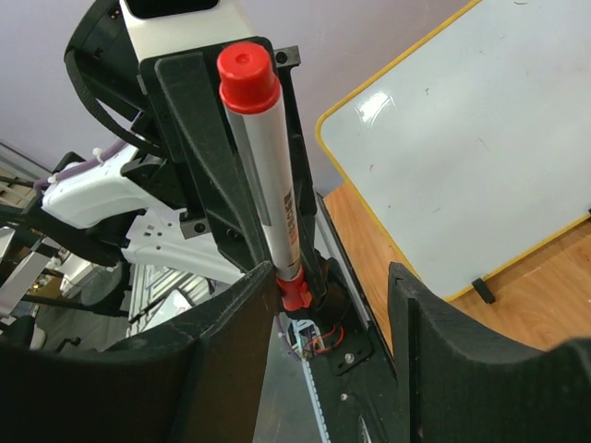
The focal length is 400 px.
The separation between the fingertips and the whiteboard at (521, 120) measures 39 cm.
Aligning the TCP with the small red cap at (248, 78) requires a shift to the left.
